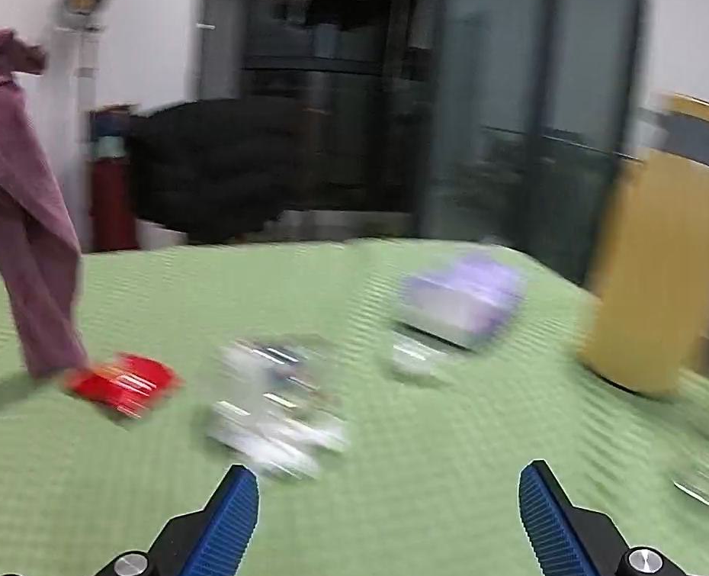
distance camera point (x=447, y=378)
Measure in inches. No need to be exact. 17 inches
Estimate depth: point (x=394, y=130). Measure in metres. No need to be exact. 3.41 metres
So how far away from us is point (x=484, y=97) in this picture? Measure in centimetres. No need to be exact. 211 centimetres
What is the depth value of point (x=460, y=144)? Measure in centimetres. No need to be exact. 219 centimetres
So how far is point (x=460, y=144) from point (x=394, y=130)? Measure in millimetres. 1330 millimetres
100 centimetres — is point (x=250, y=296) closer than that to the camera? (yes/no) Yes
